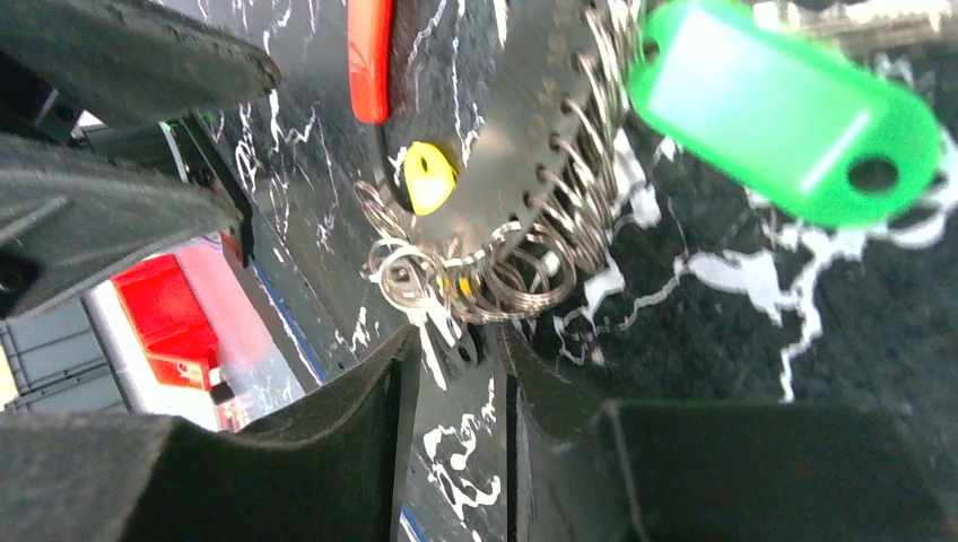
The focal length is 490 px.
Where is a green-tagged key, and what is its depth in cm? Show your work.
Location: (812, 130)
Endpoints: (643, 44), (921, 189)
Apparent span = √((921 - 643)² + (189 - 44)²) = 314 px
Real span ≈ 4.8 cm
Depth = focal length × real span / apparent span = 490 × 4.8 / 314 = 7.5 cm
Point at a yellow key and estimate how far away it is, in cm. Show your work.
Location: (427, 169)
Endpoints: (419, 141), (438, 207)
Apparent span = √((438 - 419)² + (207 - 141)²) = 69 px
Real span ≈ 2.0 cm
Depth = focal length × real span / apparent span = 490 × 2.0 / 69 = 14.2 cm
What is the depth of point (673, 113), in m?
0.087
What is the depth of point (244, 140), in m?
0.278
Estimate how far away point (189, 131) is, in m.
0.346
